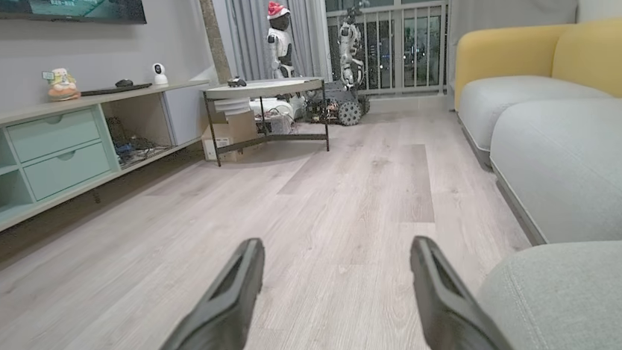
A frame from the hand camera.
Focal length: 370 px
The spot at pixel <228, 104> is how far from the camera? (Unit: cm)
247.3 centimeters
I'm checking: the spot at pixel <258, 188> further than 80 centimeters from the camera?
yes
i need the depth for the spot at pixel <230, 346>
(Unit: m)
0.093 meters
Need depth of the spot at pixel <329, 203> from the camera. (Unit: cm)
162.1 centimeters
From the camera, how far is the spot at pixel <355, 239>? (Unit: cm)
128.9 centimeters
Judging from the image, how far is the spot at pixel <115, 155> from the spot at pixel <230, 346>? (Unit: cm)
198.3 centimeters
